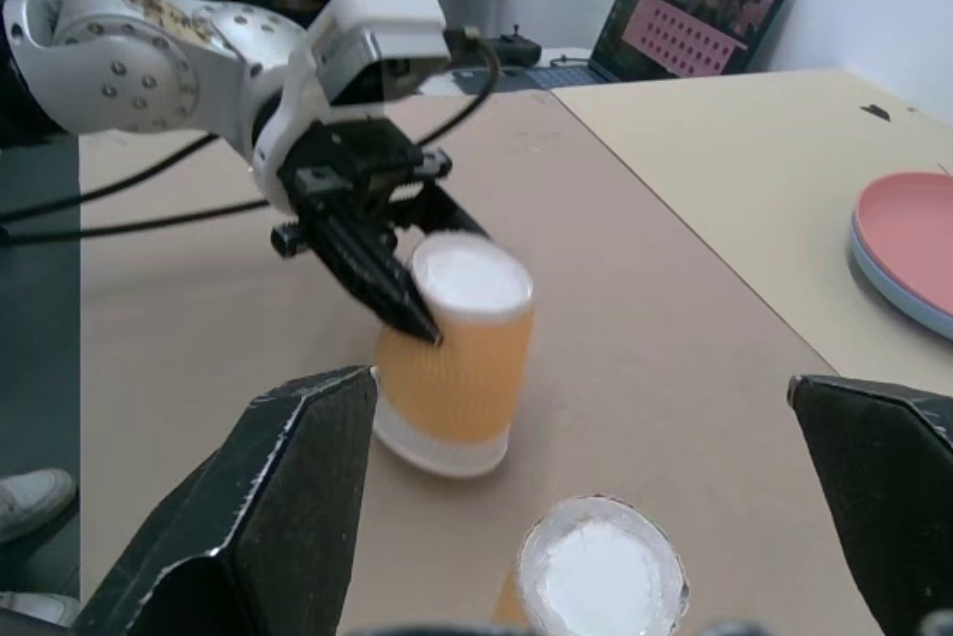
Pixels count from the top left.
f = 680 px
Check the length of the cup located at [448, 402].
=> Approximately 0.104 m
Range to the cup located at [448, 402]?
=> Approximately 0.284 m
Determine whether the cup located at [448, 402] is narrower than 0.025 m. Reply YES or NO.
=> NO
